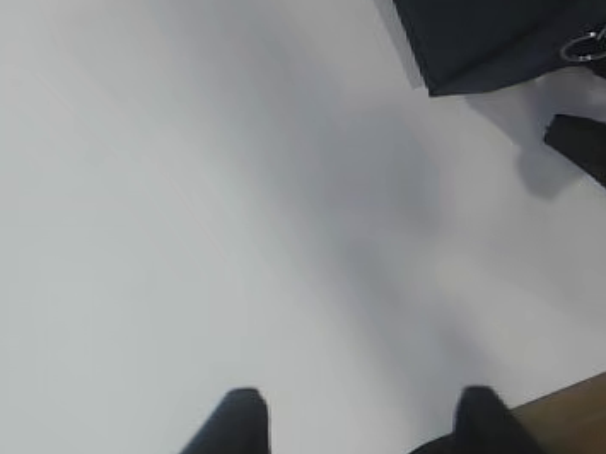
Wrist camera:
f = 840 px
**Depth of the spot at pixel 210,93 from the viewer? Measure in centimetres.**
About 45 cm from the camera.

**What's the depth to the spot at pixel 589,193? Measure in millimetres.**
Its depth is about 488 mm.

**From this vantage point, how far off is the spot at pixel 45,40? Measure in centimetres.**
The depth is 44 cm.

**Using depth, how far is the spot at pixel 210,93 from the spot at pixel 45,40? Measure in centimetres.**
approx 9 cm

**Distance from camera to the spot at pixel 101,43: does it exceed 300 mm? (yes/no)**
yes

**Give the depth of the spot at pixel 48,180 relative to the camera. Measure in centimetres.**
Maybe 43 cm.

